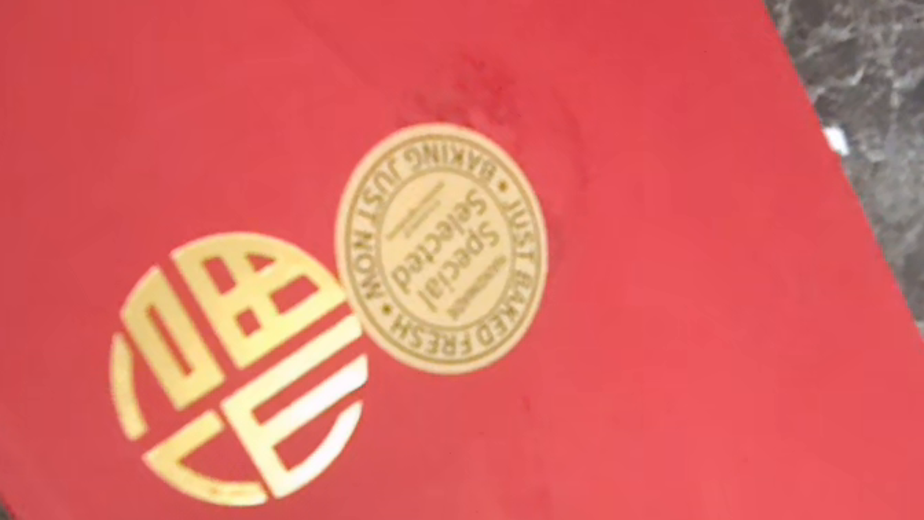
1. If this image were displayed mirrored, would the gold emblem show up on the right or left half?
Right
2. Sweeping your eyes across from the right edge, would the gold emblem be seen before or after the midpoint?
After
